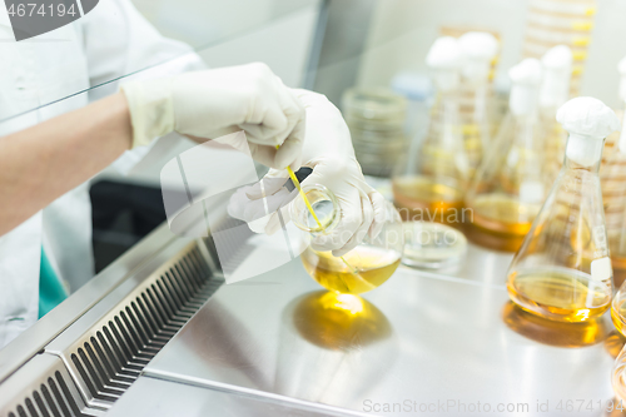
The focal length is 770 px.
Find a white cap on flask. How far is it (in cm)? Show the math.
Position in the image: (586, 128)
Endpoints: (586, 165), (587, 97)
Apparent size = √((587 - 586)² + (165 - 97)²) = 68 px
Physical size ≈ 6.1 cm
Depth = focal length × physical size / apparent size = 770 × 6.1 / 68 = 69.1 cm
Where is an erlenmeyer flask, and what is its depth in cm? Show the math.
Position in the image: (570, 228)
Endpoints: (555, 318), (590, 98)
Apparent size = √((590 - 555)² + (318 - 98)²) = 223 px
Physical size ≈ 22.0 cm
Depth = focal length × physical size / apparent size = 770 × 22.0 / 223 = 76.0 cm
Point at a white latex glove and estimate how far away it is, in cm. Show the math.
Position in the image: (222, 110)
Endpoints: (125, 95), (302, 122)
Apparent size = √((302 - 125)² + (122 - 95)²) = 179 px
Physical size ≈ 14.7 cm
Depth = focal length × physical size / apparent size = 770 × 14.7 / 179 = 63.2 cm
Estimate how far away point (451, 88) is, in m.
0.964
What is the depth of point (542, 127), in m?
0.949
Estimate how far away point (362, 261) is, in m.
0.738
